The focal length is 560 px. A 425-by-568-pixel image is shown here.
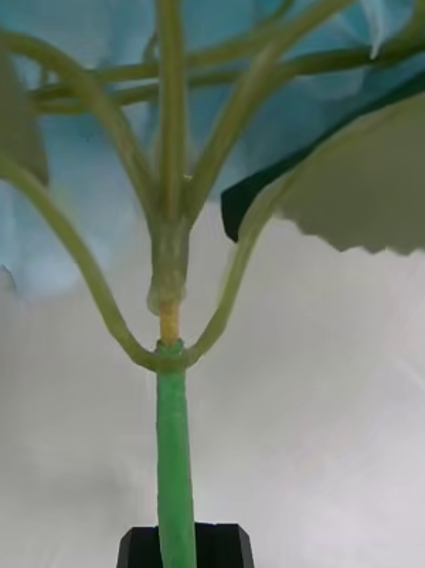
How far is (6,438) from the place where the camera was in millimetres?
122

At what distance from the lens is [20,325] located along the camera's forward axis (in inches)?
4.81

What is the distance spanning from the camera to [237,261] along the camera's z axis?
126 millimetres

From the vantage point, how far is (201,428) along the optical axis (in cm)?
12.5

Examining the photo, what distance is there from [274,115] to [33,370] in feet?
0.25

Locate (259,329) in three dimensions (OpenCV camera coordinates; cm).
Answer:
(1.0, 1.0, 12.6)

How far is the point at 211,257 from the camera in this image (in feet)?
0.41

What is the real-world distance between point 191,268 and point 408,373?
54 mm

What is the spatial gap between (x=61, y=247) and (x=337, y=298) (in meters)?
0.06

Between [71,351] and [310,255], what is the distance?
2.27 inches

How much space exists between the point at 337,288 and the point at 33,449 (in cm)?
7.7

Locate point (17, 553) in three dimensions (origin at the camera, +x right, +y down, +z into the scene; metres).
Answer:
(-0.043, 0.060, 0.122)

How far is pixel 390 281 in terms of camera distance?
12.8 centimetres

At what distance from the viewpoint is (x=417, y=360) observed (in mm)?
129

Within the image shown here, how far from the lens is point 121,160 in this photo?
0.12 m

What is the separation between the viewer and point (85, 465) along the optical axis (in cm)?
12.3

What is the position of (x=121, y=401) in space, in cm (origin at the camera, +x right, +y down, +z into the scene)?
(-2.0, 2.6, 12.4)

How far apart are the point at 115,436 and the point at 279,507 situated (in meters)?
0.04
